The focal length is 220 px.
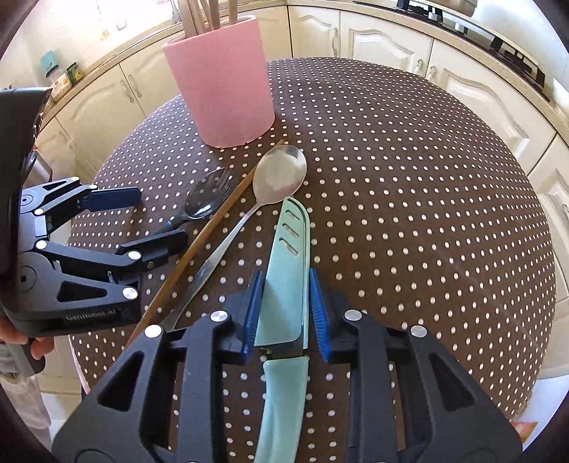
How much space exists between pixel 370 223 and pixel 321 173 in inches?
2.14

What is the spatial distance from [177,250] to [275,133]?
0.134 m

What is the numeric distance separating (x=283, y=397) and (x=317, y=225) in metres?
0.108

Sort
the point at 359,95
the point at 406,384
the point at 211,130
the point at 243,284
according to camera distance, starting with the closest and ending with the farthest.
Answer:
the point at 406,384, the point at 243,284, the point at 211,130, the point at 359,95

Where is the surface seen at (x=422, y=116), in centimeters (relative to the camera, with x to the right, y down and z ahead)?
(15.9, -12.1, 19.9)

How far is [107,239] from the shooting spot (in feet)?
0.509

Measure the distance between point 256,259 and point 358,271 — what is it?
0.064m

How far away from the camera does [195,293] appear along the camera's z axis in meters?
0.127

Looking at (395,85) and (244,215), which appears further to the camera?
(395,85)

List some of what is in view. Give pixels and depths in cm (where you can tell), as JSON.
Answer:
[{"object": "hob", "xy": [498, 38]}, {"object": "teal sheathed knife", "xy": [288, 256], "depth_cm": 12.3}]

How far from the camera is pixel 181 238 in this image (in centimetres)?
13.3

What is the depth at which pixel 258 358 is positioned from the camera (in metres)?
0.104

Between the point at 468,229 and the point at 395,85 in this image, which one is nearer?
the point at 468,229

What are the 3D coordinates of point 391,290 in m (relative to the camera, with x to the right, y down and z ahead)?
(0.064, 0.043, 0.118)

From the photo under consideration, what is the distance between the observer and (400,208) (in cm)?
14.5

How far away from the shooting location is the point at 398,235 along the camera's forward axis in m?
0.135

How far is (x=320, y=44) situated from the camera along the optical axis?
2.469 feet

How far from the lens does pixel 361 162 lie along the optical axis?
168 millimetres
